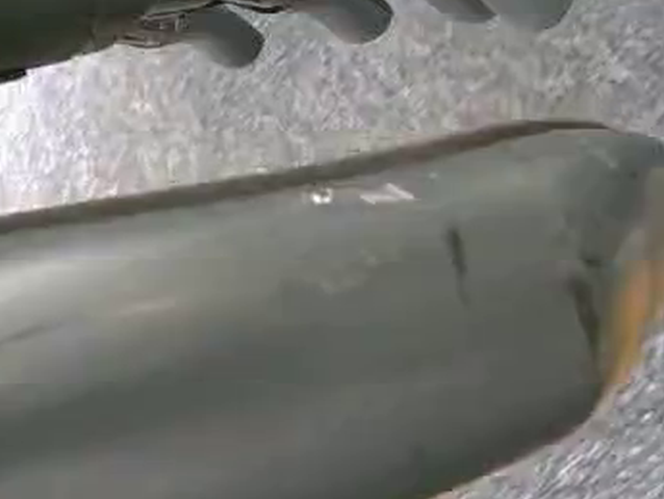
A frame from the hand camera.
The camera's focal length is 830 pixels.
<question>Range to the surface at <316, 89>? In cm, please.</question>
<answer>95 cm</answer>
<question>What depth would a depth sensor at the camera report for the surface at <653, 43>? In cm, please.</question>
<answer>67 cm</answer>
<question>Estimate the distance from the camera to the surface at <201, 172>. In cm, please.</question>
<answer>106 cm</answer>
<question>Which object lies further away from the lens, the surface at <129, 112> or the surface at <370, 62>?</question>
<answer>the surface at <129, 112></answer>
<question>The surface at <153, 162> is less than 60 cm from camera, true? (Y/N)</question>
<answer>N</answer>
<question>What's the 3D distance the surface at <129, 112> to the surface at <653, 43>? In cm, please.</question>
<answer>78 cm</answer>
